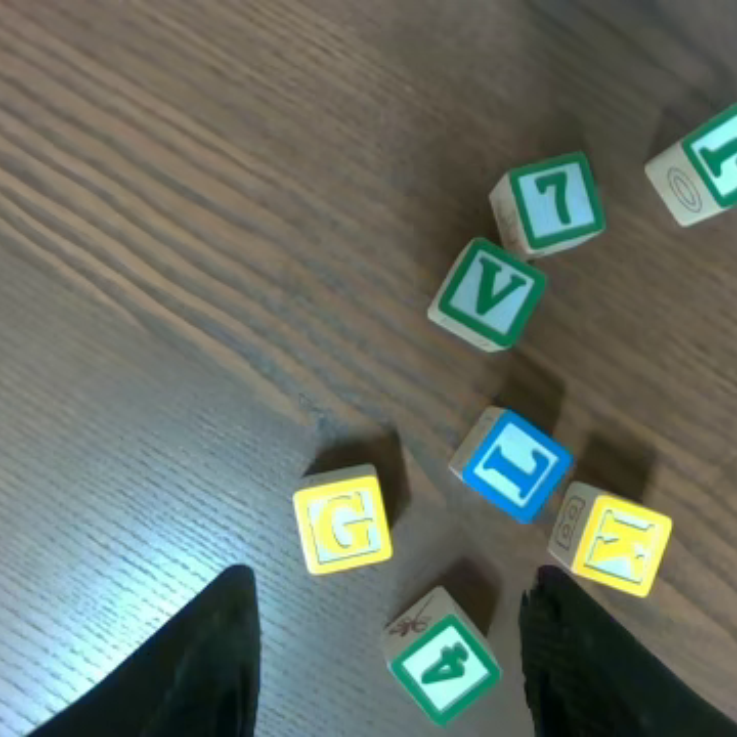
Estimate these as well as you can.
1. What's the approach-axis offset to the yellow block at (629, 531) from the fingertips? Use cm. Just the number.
11.6
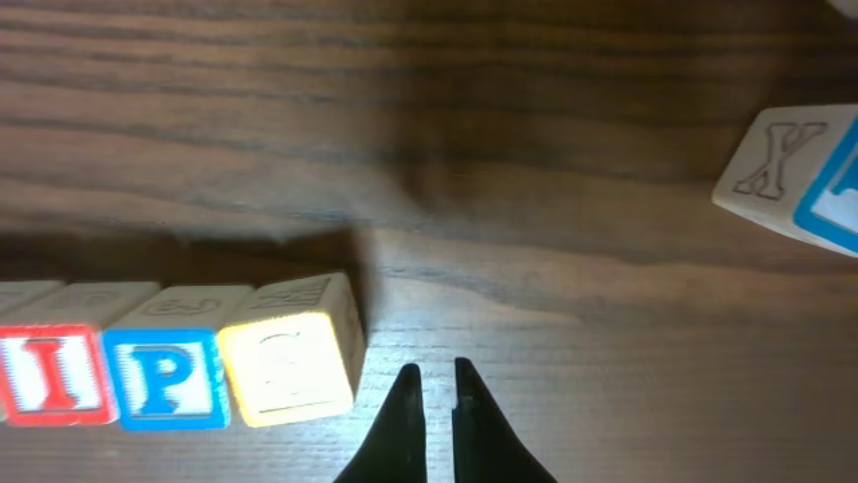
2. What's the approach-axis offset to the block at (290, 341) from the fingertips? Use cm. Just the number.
1.8
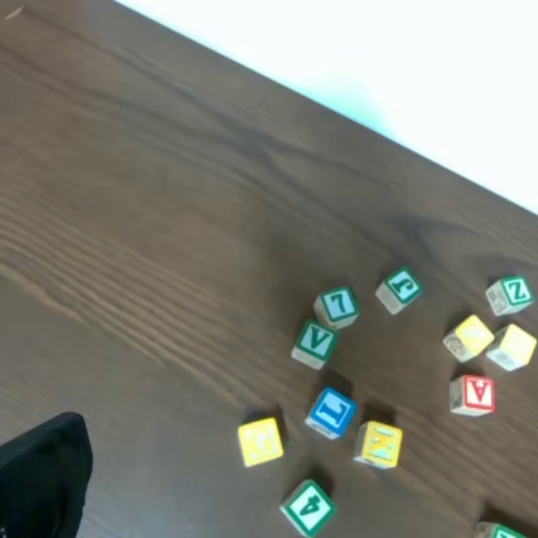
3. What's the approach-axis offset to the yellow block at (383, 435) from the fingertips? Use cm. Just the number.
22.9
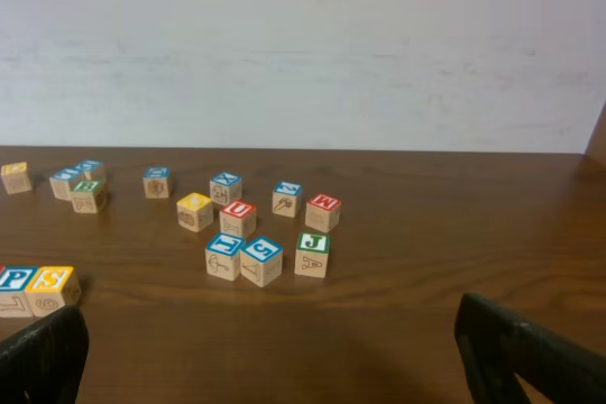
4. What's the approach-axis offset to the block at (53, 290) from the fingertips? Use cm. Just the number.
16.4
